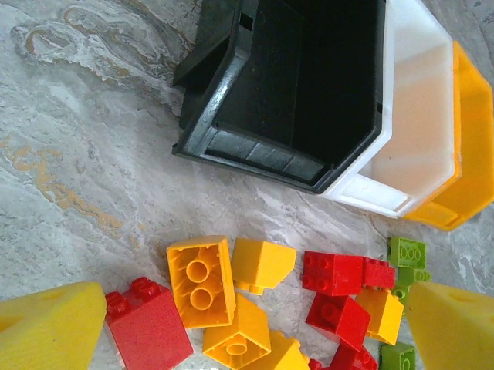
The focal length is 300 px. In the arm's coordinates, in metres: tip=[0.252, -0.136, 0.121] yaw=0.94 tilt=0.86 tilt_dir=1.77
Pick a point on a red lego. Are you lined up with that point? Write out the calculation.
Red lego: pixel (143, 319)
Where the gripper would land if lowered straight down: (142, 266)
Error right in the image ≈ -0.007 m
Error up in the image ≈ -0.023 m
Image right, in the arm's axes = (cos(yaw), sin(yaw)) = (cos(0.94), sin(0.94)) = (0.590, 0.808)
Image up, in the arm's axes = (-sin(yaw), cos(yaw)) = (-0.808, 0.590)
Move = error right × image right + error up × image up = -0.007 × (0.590, 0.808) + (-0.023) × (-0.808, 0.590) = (0.014, -0.019) m
New position = tip + move = (0.252, -0.136) + (0.014, -0.019) = (0.266, -0.155) m
Distance to move = √(0.014² + (-0.019)²) = 0.024 m
Lined up (within 0.02 m)? 0.024 ≥ 0.02, so no
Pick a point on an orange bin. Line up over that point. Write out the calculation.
Orange bin: pixel (464, 196)
Where the gripper would land if lowered straight down: (142, 266)
Error right in the image ≈ 0.359 m
Error up in the image ≈ 0.061 m
Image right, in the arm's axes = (cos(yaw), sin(yaw)) = (cos(0.94), sin(0.94)) = (0.590, 0.808)
Image up, in the arm's axes = (-sin(yaw), cos(yaw)) = (-0.808, 0.590)
Move = error right × image right + error up × image up = 0.359 × (0.590, 0.808) + 0.061 × (-0.808, 0.590) = (0.163, 0.326) m
New position = tip + move = (0.252, -0.136) + (0.163, 0.326) = (0.415, 0.190) m
Distance to move = √(0.163² + 0.326²) = 0.364 m
Already lined up (within 0.02 m)? 0.364 ≥ 0.02, so no
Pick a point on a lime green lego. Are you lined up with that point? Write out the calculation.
Lime green lego: pixel (407, 253)
Where the gripper would land if lowered straight down: (142, 266)
Error right in the image ≈ 0.293 m
Error up in the image ≈ -0.006 m (measured in the arm's xy plane; from this camera angle, the point appears above the landing spot)
Image right, in the arm's axes = (cos(yaw), sin(yaw)) = (cos(0.94), sin(0.94)) = (0.590, 0.808)
Image up, in the arm's axes = (-sin(yaw), cos(yaw)) = (-0.808, 0.590)
Move = error right × image right + error up × image up = 0.293 × (0.590, 0.808) + (-0.006) × (-0.808, 0.590) = (0.178, 0.233) m
New position = tip + move = (0.252, -0.136) + (0.178, 0.233) = (0.430, 0.097) m
Distance to move = √(0.178² + 0.233²) = 0.293 m
Lined up (within 0.02 m)? 0.293 ≥ 0.02, so no
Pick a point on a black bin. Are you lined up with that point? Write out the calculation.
Black bin: pixel (282, 82)
Where the gripper would land if lowered straight down: (142, 266)
Error right in the image ≈ 0.107 m
Error up in the image ≈ 0.145 m
Image right, in the arm's axes = (cos(yaw), sin(yaw)) = (cos(0.94), sin(0.94)) = (0.590, 0.808)
Image up, in the arm's axes = (-sin(yaw), cos(yaw)) = (-0.808, 0.590)
Move = error right × image right + error up × image up = 0.107 × (0.590, 0.808) + 0.145 × (-0.808, 0.590) = (-0.054, 0.172) m
New position = tip + move = (0.252, -0.136) + (-0.054, 0.172) = (0.198, 0.036) m
Distance to move = √((-0.054)² + 0.172²) = 0.180 m
Lined up (within 0.02 m)? 0.180 ≥ 0.02, so no
